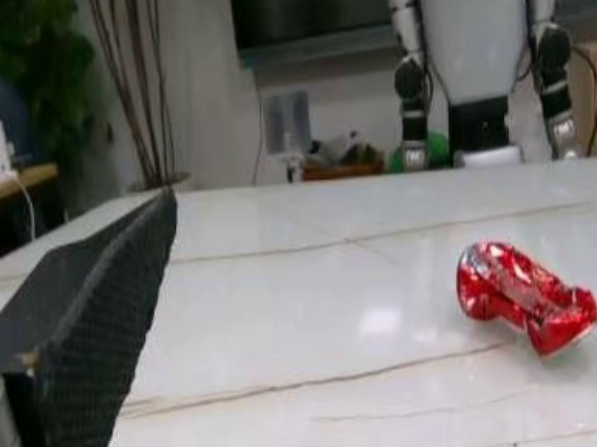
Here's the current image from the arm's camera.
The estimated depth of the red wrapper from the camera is 17.3 inches.
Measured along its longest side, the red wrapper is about 4.7 inches.
